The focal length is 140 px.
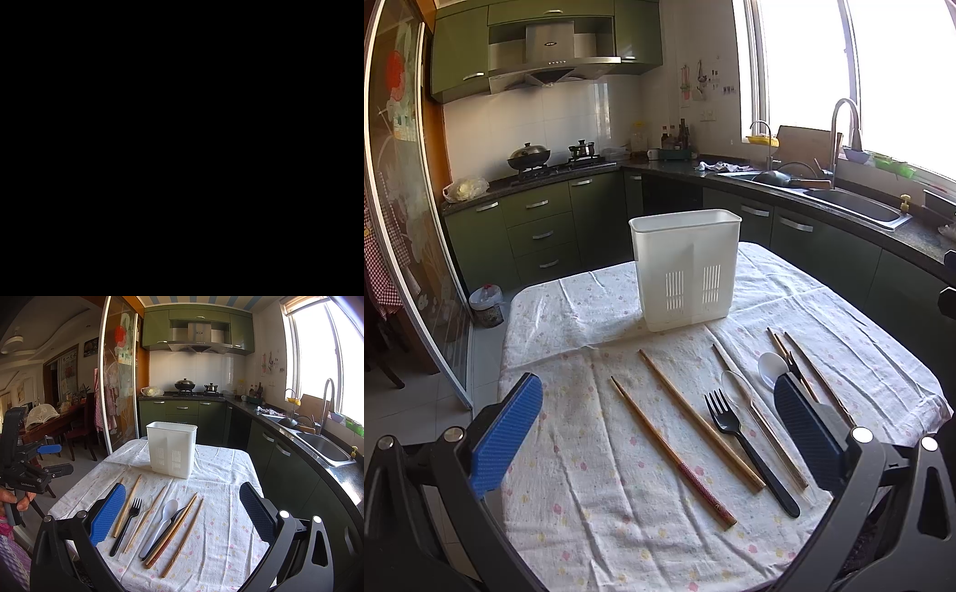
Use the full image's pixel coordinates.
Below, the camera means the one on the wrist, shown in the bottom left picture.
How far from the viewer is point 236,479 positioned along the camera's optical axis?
425mm

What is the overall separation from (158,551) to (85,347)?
356.4 cm

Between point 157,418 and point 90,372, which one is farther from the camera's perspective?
point 90,372

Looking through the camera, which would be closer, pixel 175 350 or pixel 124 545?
pixel 124 545

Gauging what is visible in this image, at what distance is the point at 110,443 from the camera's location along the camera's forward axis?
1.27m

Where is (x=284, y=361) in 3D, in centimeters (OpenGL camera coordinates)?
(119.8, 98.6, -106.0)

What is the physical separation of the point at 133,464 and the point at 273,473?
29.95 inches

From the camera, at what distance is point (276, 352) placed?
3.789 feet

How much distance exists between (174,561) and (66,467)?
25.0 cm

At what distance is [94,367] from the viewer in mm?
2181

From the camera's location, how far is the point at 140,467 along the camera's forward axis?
482mm

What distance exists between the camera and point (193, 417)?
198.9 cm

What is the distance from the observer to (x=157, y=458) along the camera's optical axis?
43.6 cm

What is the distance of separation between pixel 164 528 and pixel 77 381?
3.50 meters

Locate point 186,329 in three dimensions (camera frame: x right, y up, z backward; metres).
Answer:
(0.106, 2.053, -1.819)

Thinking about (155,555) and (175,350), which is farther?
(175,350)

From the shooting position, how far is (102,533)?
2.65 inches
